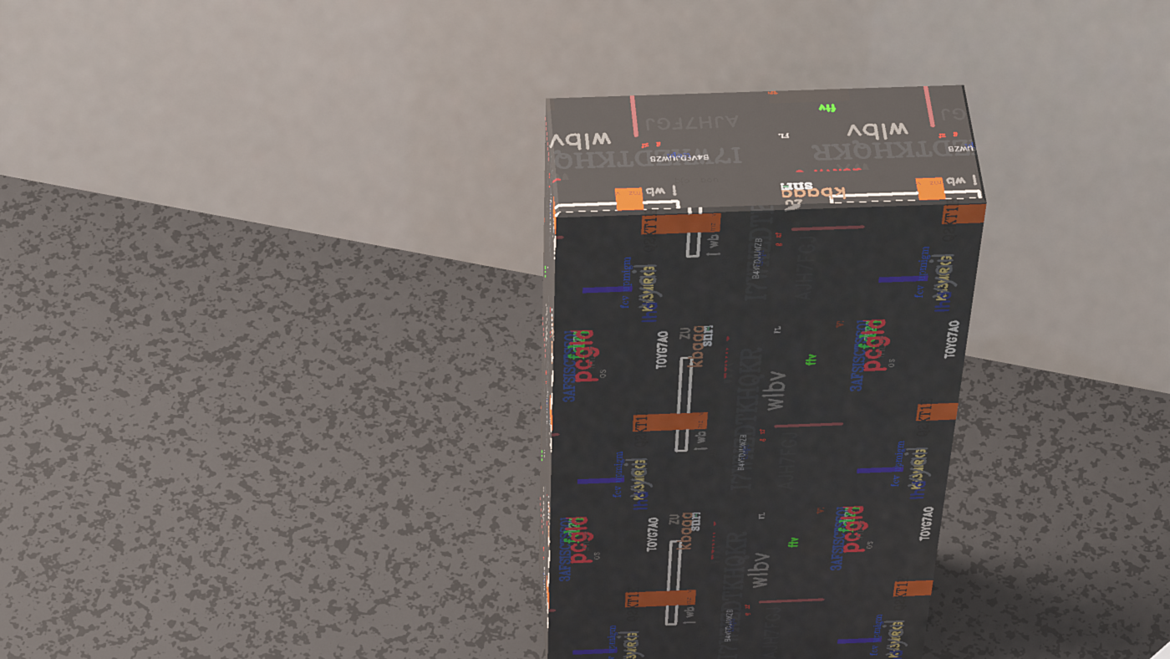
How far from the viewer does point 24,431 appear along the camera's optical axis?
3.187ft

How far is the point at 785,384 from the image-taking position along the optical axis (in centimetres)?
84.3

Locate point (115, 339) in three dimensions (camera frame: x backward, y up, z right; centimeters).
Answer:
(-99.4, -0.3, -12.6)

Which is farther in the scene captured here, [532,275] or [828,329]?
[532,275]

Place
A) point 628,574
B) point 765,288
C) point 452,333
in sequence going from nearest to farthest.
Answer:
point 765,288 → point 628,574 → point 452,333

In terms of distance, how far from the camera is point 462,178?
99.1 centimetres

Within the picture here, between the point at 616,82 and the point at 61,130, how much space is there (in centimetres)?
16.5

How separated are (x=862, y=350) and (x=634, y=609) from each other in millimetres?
104

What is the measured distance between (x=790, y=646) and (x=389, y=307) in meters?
0.16

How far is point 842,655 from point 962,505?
63mm

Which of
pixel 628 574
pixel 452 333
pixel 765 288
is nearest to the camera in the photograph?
pixel 765 288

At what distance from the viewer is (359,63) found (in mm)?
969

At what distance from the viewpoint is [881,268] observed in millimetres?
816

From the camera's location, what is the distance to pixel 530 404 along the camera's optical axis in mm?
981

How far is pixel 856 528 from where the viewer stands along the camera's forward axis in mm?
884

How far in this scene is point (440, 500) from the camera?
0.96 m

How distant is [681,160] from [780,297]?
39 millimetres

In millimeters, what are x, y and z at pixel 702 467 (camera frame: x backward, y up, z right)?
(-863, -32, 27)

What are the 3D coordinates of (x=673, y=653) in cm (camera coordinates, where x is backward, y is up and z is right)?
(-91.6, -8.0, 2.2)

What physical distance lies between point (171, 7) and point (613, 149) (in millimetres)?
201

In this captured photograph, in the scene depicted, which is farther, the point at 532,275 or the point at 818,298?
the point at 532,275

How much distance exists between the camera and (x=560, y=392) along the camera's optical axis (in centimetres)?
84.0

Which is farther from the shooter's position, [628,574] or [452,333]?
[452,333]
